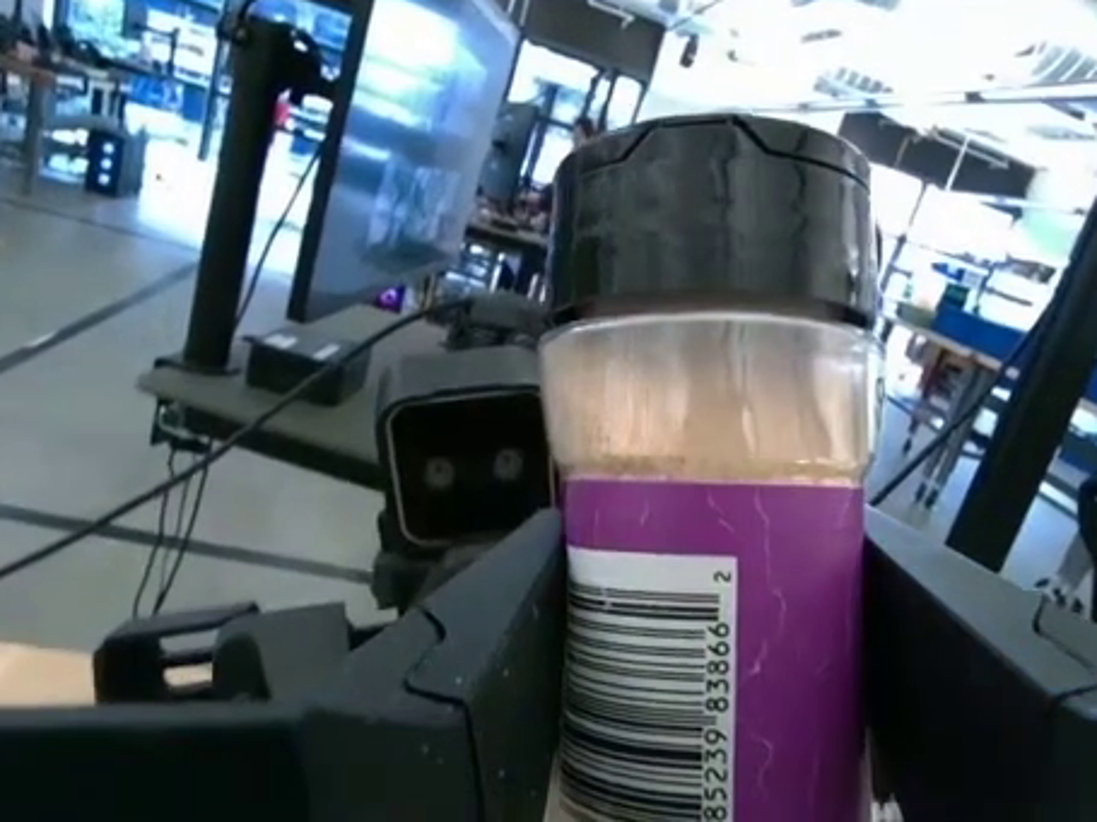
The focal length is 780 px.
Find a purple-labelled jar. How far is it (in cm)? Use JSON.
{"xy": [707, 437], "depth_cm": 8.7}
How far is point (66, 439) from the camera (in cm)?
253.6
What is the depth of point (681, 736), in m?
0.08
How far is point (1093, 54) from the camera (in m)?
3.81
